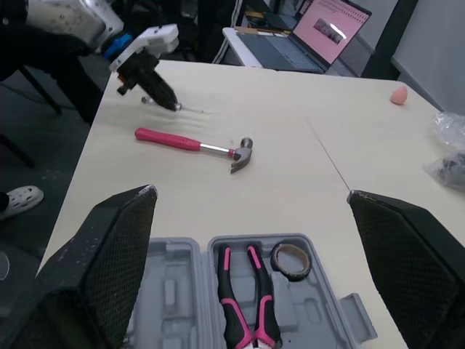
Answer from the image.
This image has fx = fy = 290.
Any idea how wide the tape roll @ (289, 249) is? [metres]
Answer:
0.043
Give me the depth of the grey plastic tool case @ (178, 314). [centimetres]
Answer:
25.6
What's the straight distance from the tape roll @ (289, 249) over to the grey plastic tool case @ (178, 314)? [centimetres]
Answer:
13.5
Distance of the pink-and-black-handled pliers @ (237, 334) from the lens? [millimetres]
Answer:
238
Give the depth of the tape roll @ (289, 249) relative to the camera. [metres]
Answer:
0.316
